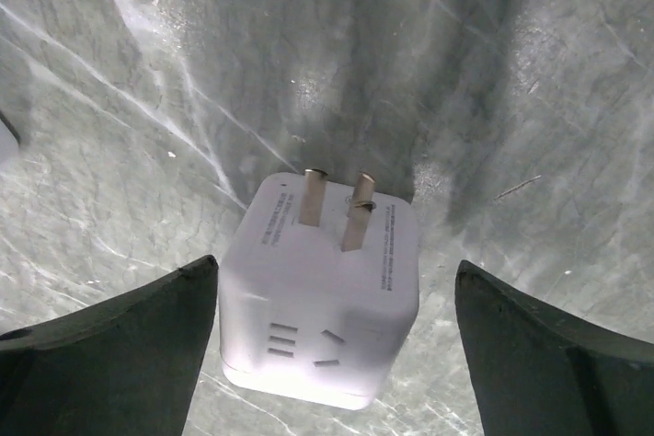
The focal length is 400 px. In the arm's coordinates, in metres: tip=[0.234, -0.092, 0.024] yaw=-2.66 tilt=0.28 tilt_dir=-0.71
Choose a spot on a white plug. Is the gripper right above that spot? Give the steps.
White plug: pixel (320, 271)
Where the gripper would land: (336, 265)
Error right in the picture ≈ 0.000 m
Error up in the picture ≈ 0.026 m
Picture right, in the arm's axes = (cos(yaw), sin(yaw)) = (cos(-2.66), sin(-2.66)) = (-0.886, -0.463)
Picture up, in the arm's axes = (-sin(yaw), cos(yaw)) = (0.463, -0.886)
Move = error right × picture right + error up × picture up = 0.000 × (-0.886, -0.463) + 0.026 × (0.463, -0.886) = (0.012, -0.023) m
Target = tip + move = (0.234, -0.092) + (0.012, -0.023) = (0.246, -0.115) m
Distance to move = √(0.012² + (-0.023)²) = 0.026 m
Lined up (within 0.02 m)? 0.026 ≥ 0.02, so no
